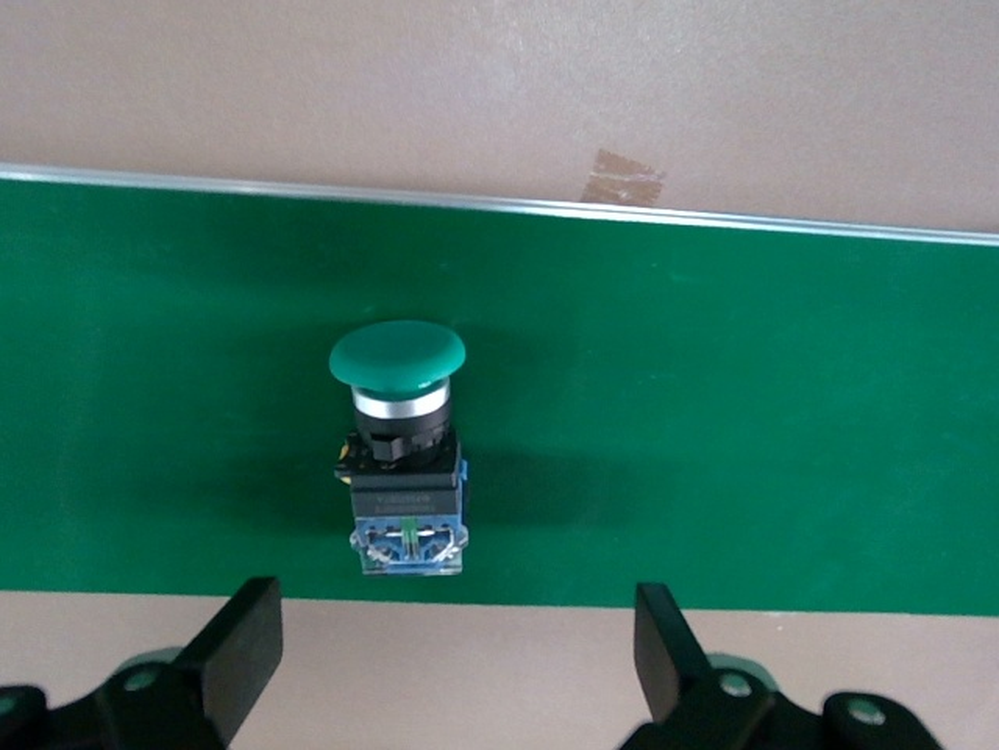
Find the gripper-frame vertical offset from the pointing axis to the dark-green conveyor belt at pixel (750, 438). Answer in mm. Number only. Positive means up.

33

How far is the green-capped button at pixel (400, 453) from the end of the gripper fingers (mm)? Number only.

45

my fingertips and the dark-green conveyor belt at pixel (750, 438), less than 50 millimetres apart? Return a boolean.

False

